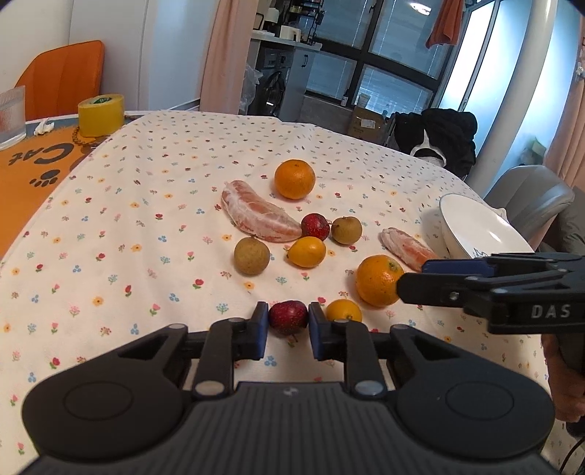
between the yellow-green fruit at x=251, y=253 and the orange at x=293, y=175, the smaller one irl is the yellow-green fruit.
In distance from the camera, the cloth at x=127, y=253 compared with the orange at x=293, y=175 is closer.
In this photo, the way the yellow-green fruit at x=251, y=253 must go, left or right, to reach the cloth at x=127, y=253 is left.
